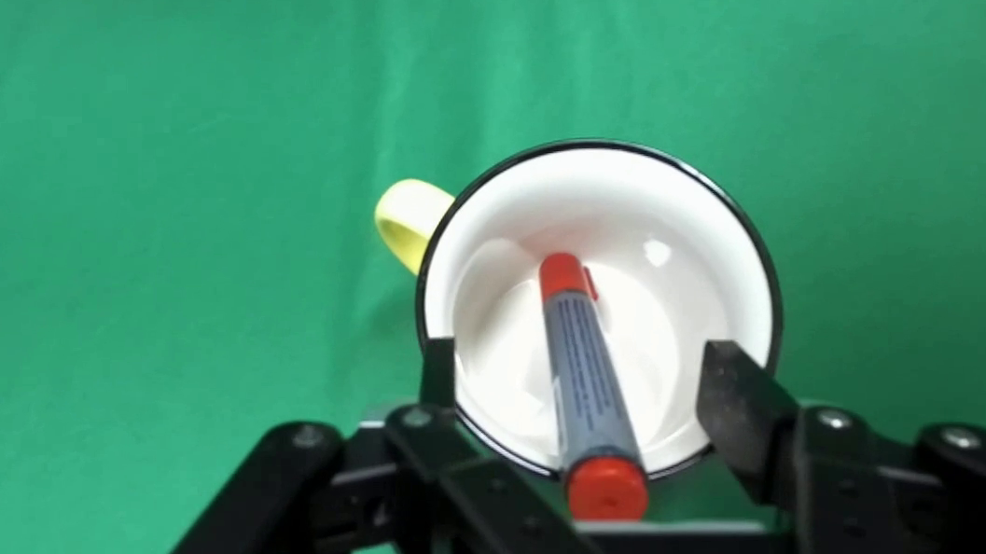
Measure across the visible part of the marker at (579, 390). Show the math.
True span ≈ 1.6 cm
Opposite edges: (554, 395), (618, 383)
Span in pixels = √((618 - 554)² + (395 - 383)²) = 65 px
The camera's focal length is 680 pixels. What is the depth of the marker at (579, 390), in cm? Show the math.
Distance from the camera = focal length × true span / span in pixels = 680 × 1.6 / 65 = 16.7 cm
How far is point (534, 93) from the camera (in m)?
0.299
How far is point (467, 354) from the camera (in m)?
0.196
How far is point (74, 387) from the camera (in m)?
0.277
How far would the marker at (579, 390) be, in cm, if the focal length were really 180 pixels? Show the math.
Distance from the camera = focal length × true span / span in pixels = 180 × 1.6 / 65 = 4.4 cm
